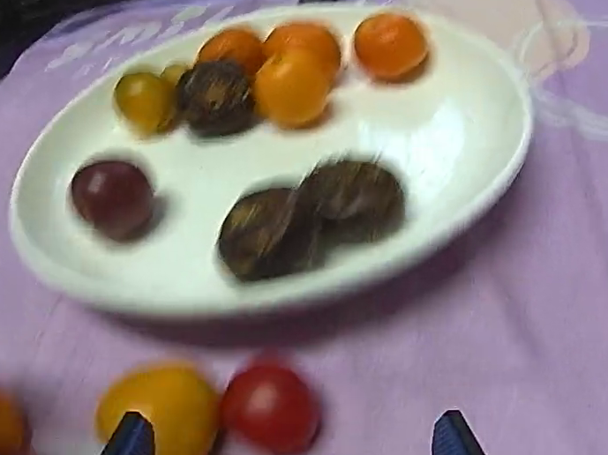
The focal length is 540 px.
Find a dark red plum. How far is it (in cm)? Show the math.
Position in the image: (112, 196)
Endpoints: (89, 224), (143, 171)
Size in the image = sqrt((143 - 89)^2 + (224 - 171)^2) = 76 px
Actual size: about 3.3 cm
Distance from the camera = focal length * actual size / size in the image = 540 * 3.3 / 76 = 23.4 cm
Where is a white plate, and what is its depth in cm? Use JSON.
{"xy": [461, 150], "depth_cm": 24.0}
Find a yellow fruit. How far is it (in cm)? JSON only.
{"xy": [165, 412], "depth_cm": 15.5}
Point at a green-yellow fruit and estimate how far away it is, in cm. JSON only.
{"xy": [145, 101], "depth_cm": 28.4}
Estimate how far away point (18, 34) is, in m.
0.491
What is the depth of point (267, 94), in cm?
26.0
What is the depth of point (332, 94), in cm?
29.8
